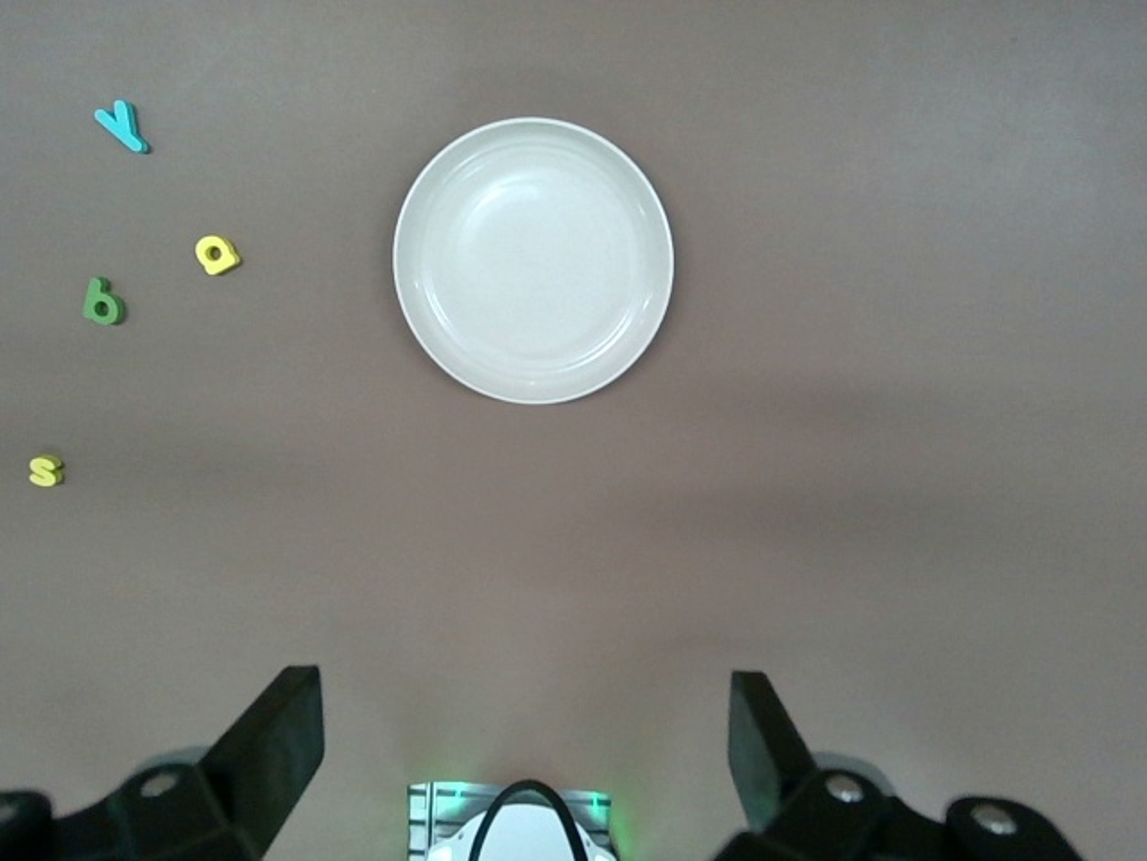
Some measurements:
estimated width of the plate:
7.8 inches.
